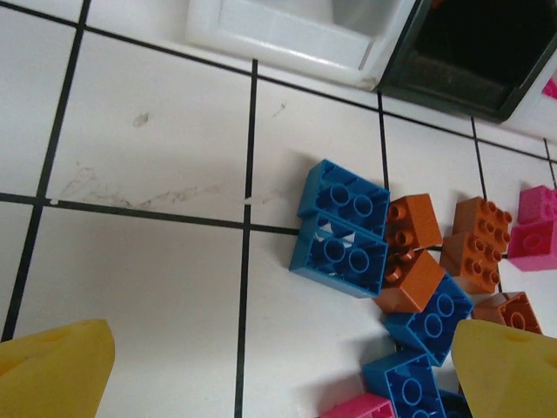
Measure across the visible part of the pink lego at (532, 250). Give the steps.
Actual span ≈ 3.6 cm
Endpoints: (532, 224), (532, 270)
Span in the image = 270 - 224 = 46 px
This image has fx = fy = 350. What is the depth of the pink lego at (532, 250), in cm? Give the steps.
Depth = focal length · actual span / span in the image = 350 · 3.6 / 46 = 27.4 cm
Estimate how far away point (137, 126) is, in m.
0.183
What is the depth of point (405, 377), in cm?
18.6
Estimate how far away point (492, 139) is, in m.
0.301
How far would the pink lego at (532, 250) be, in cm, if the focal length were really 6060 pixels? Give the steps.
Depth = focal length · actual span / span in the image = 6060 · 3.6 / 46 = 474.3 cm
